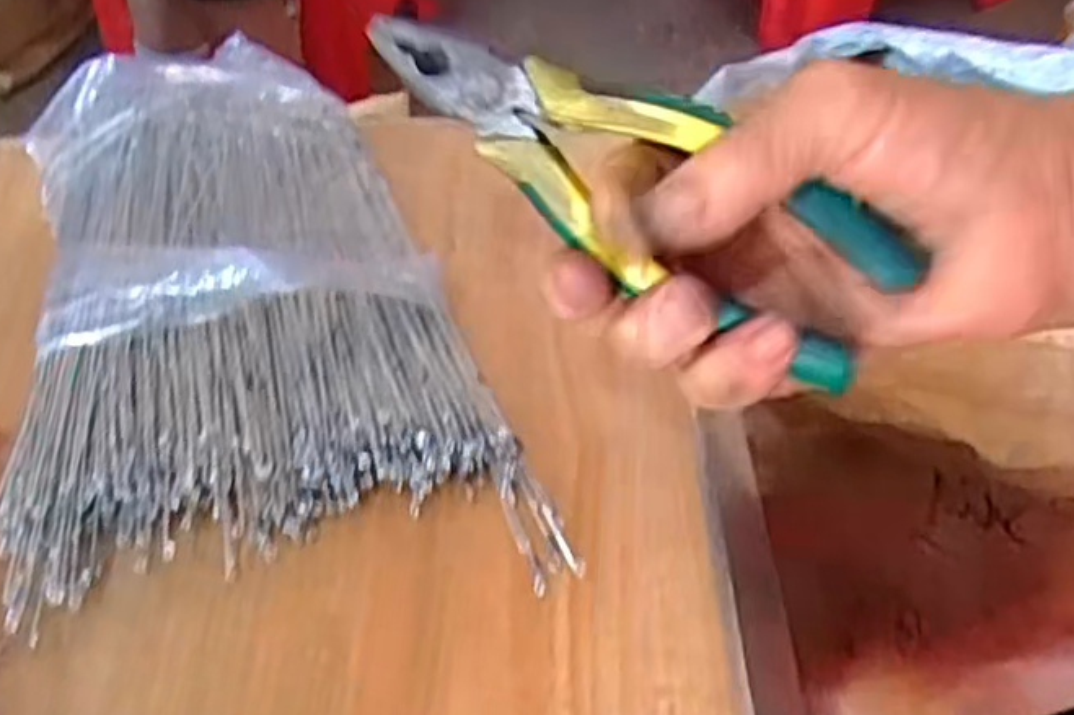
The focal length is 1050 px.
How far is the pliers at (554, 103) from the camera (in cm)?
28.5
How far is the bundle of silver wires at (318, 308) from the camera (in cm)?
36.8
